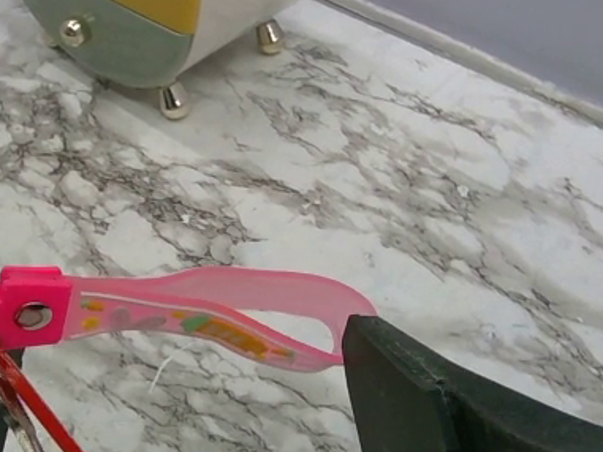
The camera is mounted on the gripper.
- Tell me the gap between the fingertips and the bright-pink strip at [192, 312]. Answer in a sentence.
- I estimate 0.011 m.
